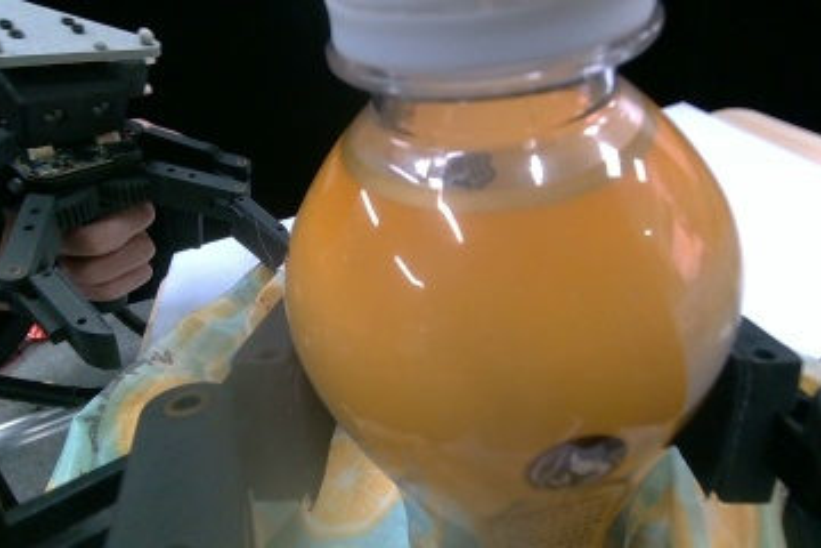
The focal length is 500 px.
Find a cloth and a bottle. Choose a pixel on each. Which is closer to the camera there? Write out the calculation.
Cloth: at (354, 519), depth ≈ 20.8 cm
Bottle: at (511, 288), depth ≈ 5.3 cm
Depths: 5.3 < 20.8
Answer: bottle
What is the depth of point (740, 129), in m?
0.434
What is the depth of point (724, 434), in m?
0.074
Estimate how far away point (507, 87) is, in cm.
5.1
